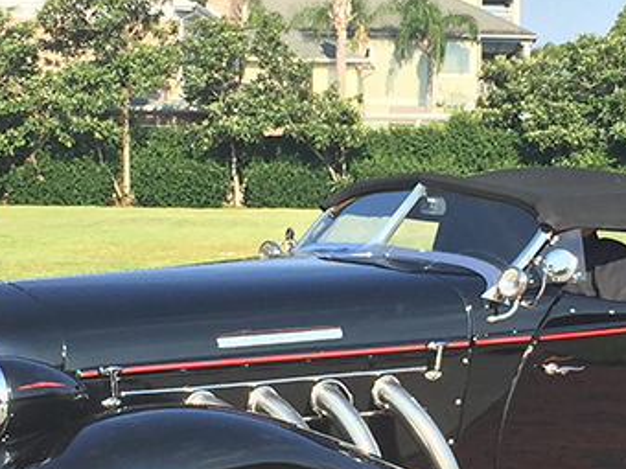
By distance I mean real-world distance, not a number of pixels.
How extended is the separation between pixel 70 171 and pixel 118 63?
3.50m

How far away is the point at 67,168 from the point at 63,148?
673 millimetres

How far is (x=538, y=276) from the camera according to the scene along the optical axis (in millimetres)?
4875

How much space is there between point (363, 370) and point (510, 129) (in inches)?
1413

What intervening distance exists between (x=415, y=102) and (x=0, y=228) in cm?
2730

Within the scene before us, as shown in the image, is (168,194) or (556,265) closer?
(556,265)

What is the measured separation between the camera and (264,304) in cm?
443

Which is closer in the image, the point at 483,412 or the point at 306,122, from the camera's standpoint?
the point at 483,412

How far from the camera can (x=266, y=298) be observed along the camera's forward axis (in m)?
4.46

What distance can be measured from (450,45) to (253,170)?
1642 centimetres

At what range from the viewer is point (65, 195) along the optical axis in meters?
38.7

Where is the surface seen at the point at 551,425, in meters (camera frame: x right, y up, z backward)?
(0.91, -0.73, -4.81)

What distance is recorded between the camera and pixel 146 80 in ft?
126

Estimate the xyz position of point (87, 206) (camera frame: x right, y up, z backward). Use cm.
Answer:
(-660, 79, -3813)

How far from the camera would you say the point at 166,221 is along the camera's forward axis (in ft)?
103

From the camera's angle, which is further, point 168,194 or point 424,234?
point 168,194

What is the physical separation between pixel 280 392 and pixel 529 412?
3.29 feet

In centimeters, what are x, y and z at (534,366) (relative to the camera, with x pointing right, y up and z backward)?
(83, -49, -474)

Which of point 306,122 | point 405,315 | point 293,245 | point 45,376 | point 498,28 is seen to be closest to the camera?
point 45,376

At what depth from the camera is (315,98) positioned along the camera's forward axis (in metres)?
38.8

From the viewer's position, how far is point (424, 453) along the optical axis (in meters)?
4.46

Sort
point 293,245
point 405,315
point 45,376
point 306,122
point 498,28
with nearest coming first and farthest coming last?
point 45,376
point 405,315
point 293,245
point 306,122
point 498,28

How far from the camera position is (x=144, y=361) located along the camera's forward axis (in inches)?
165
